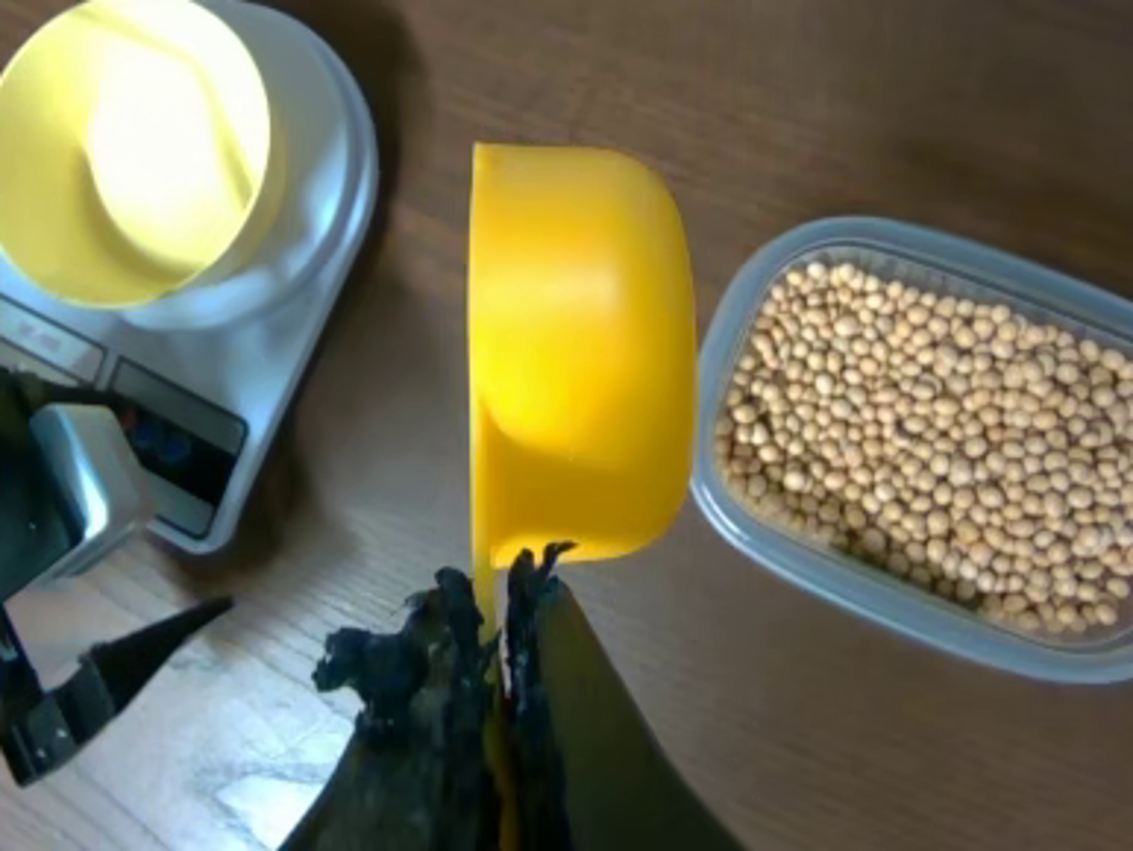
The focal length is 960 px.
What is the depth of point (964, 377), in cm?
31.2
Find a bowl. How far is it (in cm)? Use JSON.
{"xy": [934, 262], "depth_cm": 30.7}
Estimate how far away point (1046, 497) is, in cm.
29.4
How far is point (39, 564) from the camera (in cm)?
26.7
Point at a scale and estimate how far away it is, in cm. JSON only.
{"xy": [203, 353], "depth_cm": 39.6}
